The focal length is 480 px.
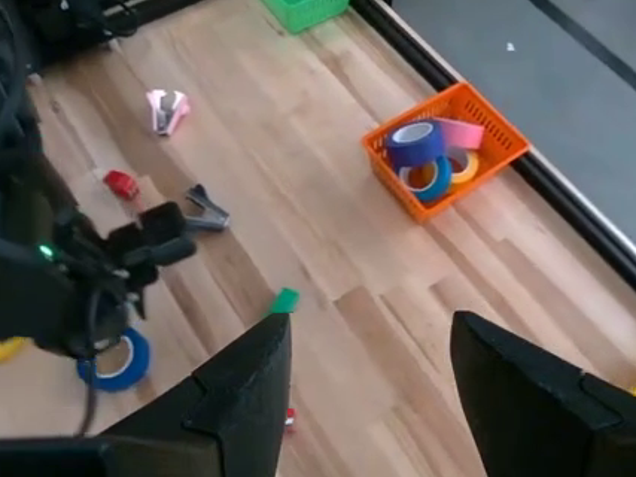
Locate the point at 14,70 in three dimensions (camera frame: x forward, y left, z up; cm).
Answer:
(26.0, 16.1, 8.9)

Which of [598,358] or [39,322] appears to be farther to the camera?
[598,358]

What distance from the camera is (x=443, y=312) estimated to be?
0.497 metres

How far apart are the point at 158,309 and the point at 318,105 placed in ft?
1.027

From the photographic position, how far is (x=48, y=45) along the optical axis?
0.620m

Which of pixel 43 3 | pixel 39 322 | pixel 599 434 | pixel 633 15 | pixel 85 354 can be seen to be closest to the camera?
pixel 599 434

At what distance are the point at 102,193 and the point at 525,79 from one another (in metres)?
1.656

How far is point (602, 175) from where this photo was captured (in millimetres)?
1577

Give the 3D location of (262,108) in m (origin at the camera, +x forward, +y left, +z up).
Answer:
(0.609, 0.068, 0.163)

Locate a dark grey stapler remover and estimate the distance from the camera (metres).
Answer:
(215, 218), 0.524 metres

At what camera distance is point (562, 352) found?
1.571 feet

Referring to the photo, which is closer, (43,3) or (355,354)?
(355,354)

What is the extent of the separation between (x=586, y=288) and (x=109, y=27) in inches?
25.98

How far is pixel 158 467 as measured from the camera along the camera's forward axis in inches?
1.69

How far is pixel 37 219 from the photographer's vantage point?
25.5cm

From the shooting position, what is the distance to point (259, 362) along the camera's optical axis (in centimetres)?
7.9

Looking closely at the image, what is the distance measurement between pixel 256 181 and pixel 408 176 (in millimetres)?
174

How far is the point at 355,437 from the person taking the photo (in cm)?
44.3
